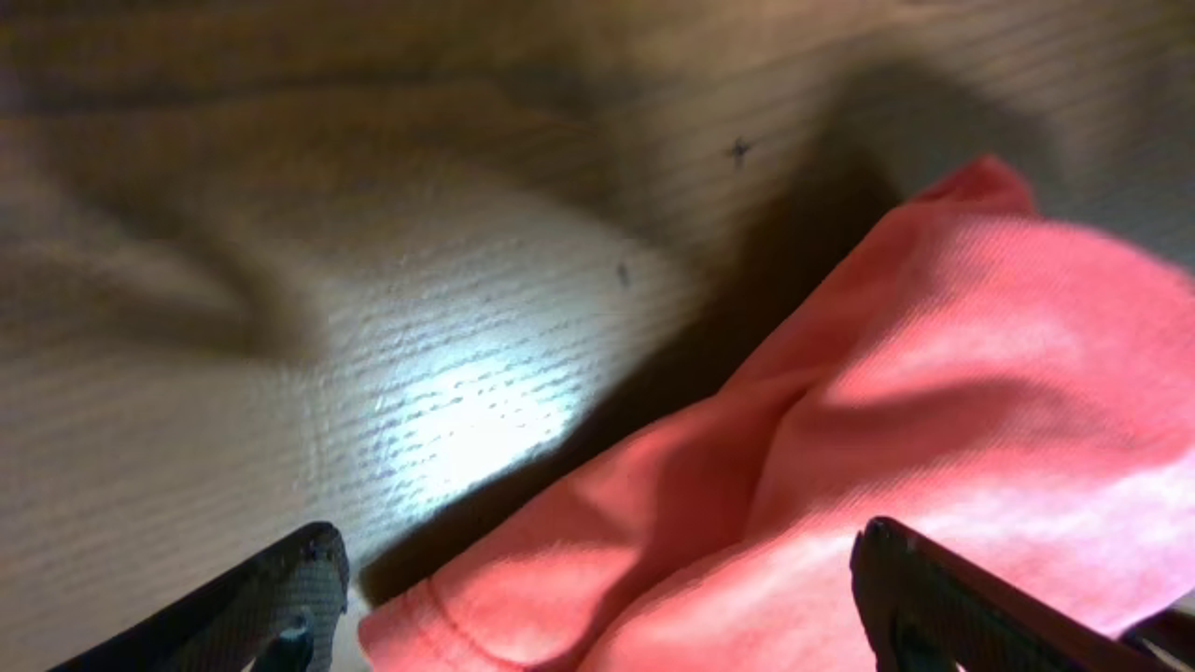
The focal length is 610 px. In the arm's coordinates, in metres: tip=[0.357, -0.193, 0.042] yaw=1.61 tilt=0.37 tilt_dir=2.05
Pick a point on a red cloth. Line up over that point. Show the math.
Red cloth: pixel (960, 402)
Spot straight below the gripper: (523, 415)
Gap right in the image: about 0.085 m
Gap up in the image: about 0.010 m
Image right, in the arm's axes = (cos(yaw), sin(yaw)) = (cos(1.61), sin(1.61)) = (-0.039, 0.999)
Image up, in the arm's axes = (-sin(yaw), cos(yaw)) = (-0.999, -0.039)
Move = gap right * image right + gap up * image up = 0.085 * (-0.039, 0.999) + 0.010 * (-0.999, -0.039) = (-0.013, 0.085) m
Target = tip + move = (0.357, -0.193) + (-0.013, 0.085) = (0.344, -0.108) m
Distance to move = sqrt((-0.013)^2 + 0.085^2) = 0.086 m
Already lined up (within 0.02 m)? 0.086 >= 0.02, so no
